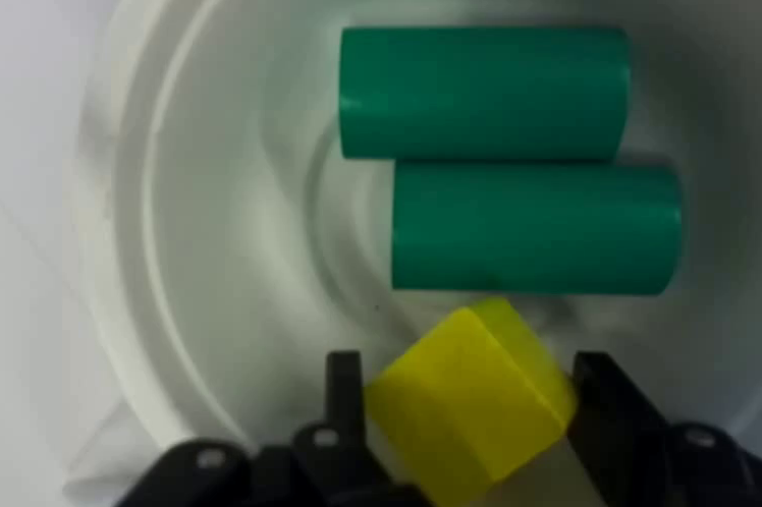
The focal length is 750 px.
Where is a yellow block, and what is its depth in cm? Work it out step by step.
Position in the image: (476, 404)
Edges: (395, 458), (545, 347)
Size in the image = √((545 - 395)² + (458 - 347)²) = 187 px
Actual size ≈ 4.0 cm
Distance = focal length × actual size / size in the image = 750 × 4.0 / 187 = 16.0 cm
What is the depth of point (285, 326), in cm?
18.6
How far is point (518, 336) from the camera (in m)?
0.156
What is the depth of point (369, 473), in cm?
11.4
